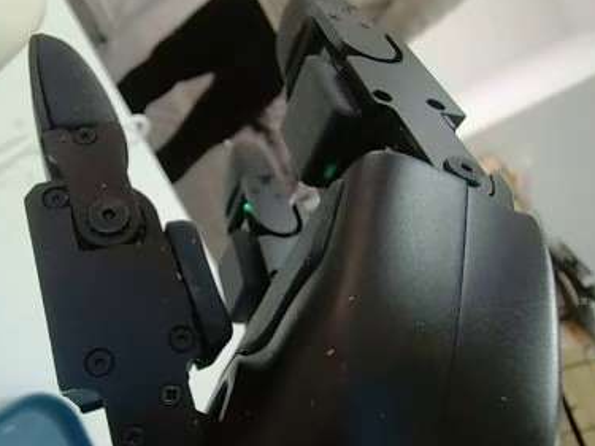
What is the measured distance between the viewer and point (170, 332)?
0.072 metres

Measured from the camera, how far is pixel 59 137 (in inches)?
3.29

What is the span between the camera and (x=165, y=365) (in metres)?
0.069

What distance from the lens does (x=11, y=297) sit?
0.289 m

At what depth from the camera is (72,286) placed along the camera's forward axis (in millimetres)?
71

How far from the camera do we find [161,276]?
76 mm

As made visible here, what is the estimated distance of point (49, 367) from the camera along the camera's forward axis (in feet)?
0.940
